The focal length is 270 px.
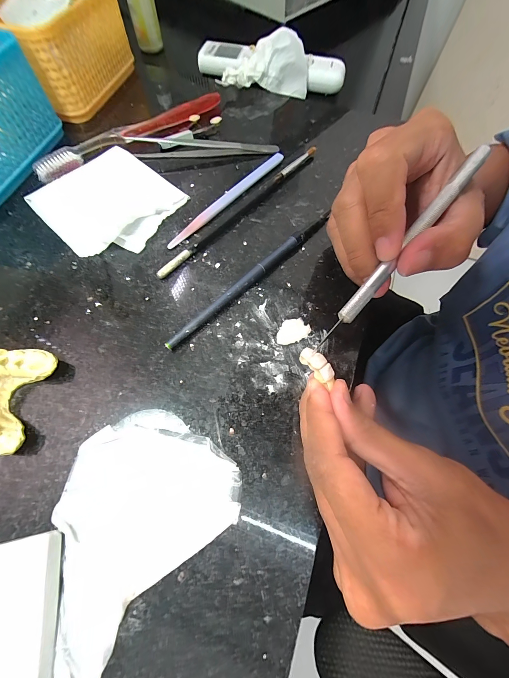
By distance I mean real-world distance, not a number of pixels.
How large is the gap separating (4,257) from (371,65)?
732 mm

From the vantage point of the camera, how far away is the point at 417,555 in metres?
0.091

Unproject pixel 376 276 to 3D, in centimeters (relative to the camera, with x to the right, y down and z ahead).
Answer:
(6.2, -3.2, 13.7)

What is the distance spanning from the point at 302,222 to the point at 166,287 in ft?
0.394

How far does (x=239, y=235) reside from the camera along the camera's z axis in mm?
213

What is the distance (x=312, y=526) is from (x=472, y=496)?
73mm

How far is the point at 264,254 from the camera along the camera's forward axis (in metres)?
0.206

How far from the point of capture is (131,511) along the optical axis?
5.37 inches

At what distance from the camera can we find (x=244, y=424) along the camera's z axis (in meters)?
0.155

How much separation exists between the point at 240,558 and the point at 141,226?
0.222 meters

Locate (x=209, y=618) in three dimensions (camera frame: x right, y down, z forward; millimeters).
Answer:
(-20, 125, 120)

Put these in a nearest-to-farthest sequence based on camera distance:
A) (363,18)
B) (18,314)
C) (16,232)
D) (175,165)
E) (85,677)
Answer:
1. (85,677)
2. (18,314)
3. (16,232)
4. (175,165)
5. (363,18)

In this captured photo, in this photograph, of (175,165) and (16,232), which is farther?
(175,165)

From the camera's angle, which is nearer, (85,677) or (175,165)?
(85,677)

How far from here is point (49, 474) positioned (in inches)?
5.58

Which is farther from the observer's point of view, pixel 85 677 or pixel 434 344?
pixel 434 344

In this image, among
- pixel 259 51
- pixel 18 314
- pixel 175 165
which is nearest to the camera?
pixel 18 314

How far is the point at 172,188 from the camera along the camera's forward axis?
0.230 metres

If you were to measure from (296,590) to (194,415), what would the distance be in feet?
0.315

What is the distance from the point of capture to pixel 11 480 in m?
0.140

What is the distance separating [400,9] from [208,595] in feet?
3.069

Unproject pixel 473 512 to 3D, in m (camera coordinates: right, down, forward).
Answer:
(0.090, 0.072, 0.110)

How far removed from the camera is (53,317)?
180 mm
